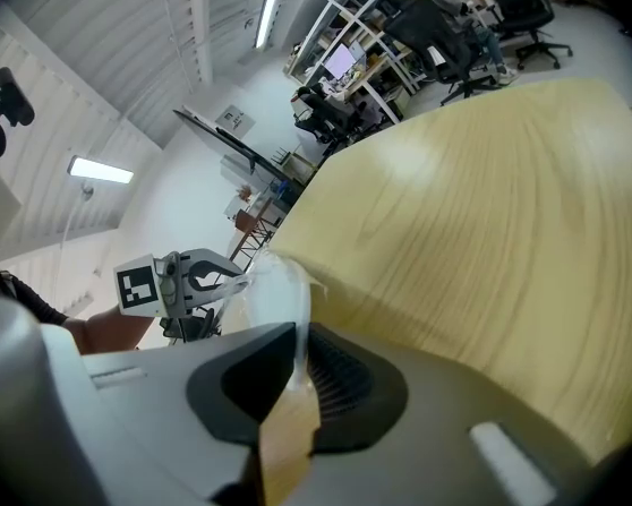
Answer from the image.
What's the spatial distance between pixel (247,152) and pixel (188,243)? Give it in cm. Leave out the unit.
237.0
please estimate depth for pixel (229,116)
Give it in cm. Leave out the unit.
217.5
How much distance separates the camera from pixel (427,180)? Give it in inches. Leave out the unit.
6.1
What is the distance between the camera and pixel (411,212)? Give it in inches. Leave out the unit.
6.1
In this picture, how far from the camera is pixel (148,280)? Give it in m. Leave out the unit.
0.173
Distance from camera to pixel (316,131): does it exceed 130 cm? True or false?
true
